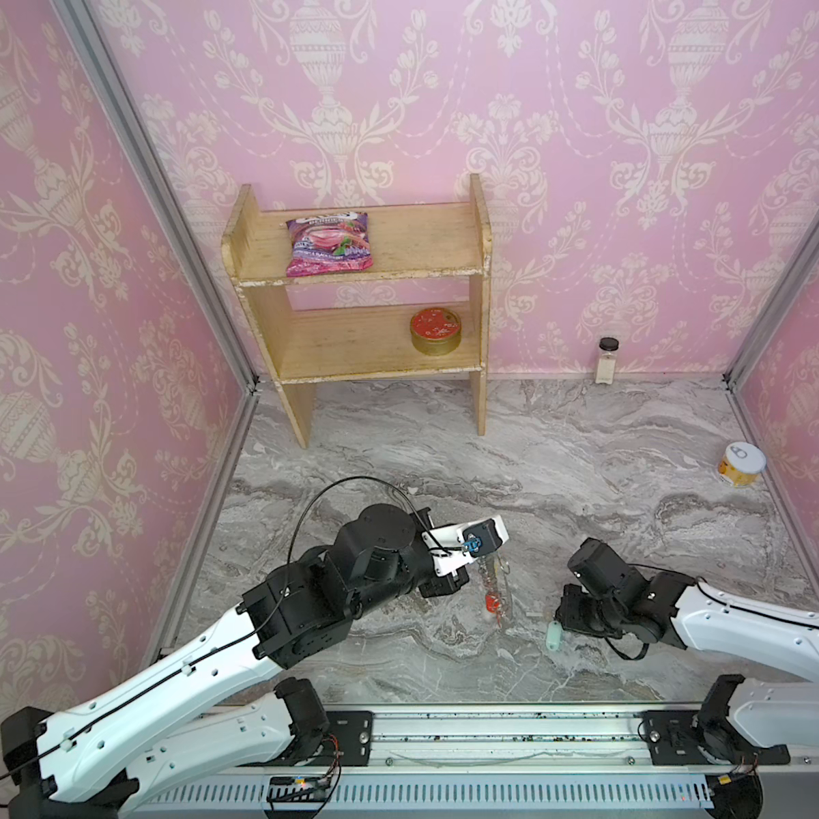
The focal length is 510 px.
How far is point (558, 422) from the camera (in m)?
1.147
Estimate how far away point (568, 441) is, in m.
1.109
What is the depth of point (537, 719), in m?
0.775
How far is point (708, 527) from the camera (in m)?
0.977
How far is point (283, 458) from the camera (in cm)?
109.0
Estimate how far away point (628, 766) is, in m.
0.726
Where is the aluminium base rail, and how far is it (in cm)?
(432, 735), 76.3 cm
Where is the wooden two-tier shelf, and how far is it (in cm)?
(305, 351), 98.5 cm
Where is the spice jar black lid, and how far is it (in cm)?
(606, 364), 118.1 cm
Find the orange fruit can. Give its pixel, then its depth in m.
(741, 463), 1.006 m
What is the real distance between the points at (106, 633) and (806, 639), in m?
0.938
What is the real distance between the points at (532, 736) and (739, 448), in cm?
67.2
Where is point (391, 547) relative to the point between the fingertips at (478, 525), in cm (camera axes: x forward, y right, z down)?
-19.6, -8.5, -1.9
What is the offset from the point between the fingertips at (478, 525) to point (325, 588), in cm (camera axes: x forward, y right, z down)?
-15.3, -15.7, 3.3
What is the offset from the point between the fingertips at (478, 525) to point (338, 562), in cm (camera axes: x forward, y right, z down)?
-18.3, -13.7, -0.2
